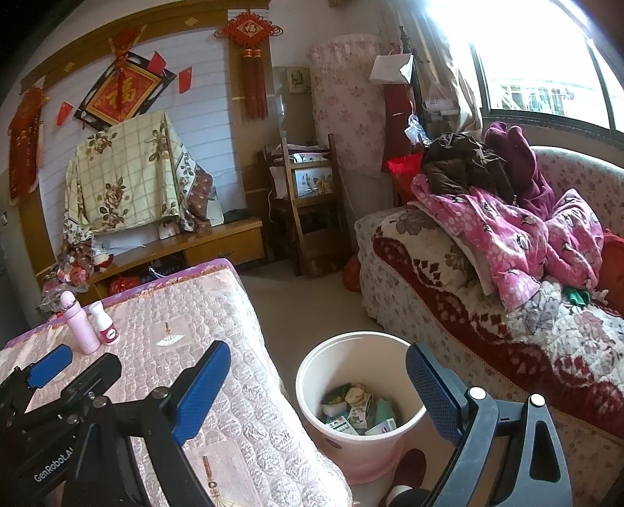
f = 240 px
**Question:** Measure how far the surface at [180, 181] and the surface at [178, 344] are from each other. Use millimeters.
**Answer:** 1314 mm.

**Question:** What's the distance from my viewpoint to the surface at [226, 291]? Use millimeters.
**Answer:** 615 mm.

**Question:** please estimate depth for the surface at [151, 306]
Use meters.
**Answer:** 0.578 m.

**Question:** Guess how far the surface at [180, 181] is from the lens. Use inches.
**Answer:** 51.6 in.

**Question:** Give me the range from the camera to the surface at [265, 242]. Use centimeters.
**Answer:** 183.6 cm.

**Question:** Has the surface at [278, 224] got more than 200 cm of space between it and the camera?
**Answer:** No.

